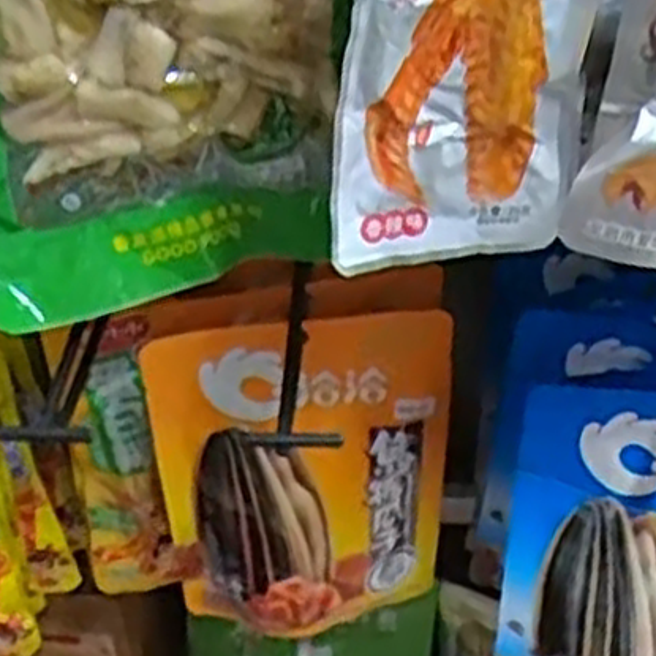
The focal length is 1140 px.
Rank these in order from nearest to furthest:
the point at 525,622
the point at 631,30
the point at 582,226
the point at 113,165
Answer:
the point at 582,226
the point at 631,30
the point at 113,165
the point at 525,622

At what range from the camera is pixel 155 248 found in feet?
1.694

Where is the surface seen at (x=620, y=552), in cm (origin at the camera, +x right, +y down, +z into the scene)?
(14.2, 10.9, 55.3)

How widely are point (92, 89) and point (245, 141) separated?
69 mm

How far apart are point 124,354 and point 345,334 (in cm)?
12.3

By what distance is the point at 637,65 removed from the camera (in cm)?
42.5

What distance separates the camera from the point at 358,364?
1.916 ft

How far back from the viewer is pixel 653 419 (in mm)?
525

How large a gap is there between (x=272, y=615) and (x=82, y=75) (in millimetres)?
348

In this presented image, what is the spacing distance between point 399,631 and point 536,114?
0.543 m

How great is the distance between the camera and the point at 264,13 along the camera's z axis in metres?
0.443

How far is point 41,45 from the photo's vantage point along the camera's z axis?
17.92 inches

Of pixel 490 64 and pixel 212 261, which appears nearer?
pixel 490 64

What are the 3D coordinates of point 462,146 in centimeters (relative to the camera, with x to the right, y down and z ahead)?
(4.8, -6.6, 40.6)

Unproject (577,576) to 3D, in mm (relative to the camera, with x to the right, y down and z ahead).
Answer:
(124, 123, 569)

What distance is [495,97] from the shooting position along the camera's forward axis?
1.286ft

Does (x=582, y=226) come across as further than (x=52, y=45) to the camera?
No

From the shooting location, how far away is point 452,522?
83.4cm

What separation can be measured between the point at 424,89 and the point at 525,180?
0.196ft

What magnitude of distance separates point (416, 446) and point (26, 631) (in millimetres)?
256

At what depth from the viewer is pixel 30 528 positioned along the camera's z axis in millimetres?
691

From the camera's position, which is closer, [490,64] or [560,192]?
[490,64]

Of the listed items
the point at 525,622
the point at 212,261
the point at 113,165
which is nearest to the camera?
the point at 113,165
